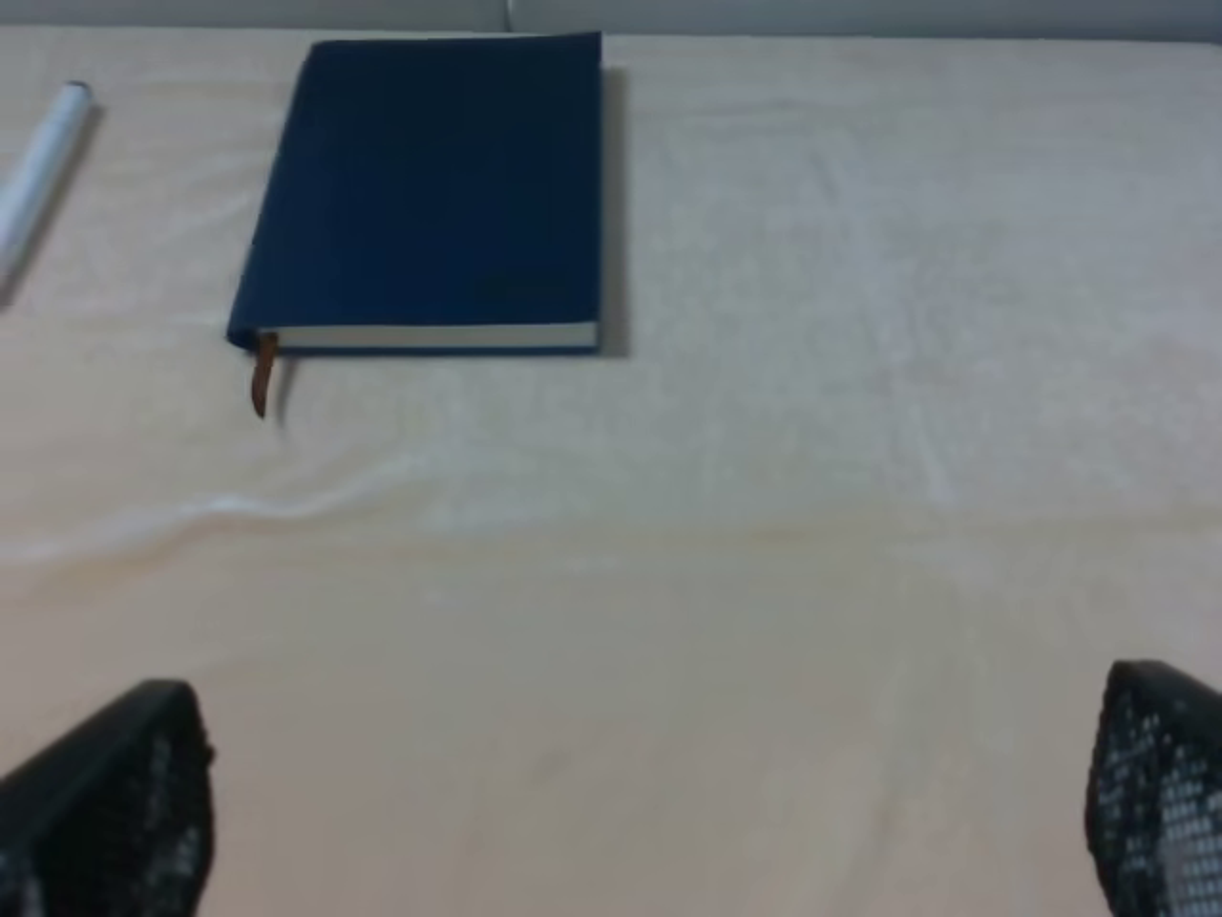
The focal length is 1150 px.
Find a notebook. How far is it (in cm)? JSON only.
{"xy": [430, 220], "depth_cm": 52.1}
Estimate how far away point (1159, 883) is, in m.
0.11
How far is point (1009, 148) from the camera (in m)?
0.58
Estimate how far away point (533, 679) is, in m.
0.40
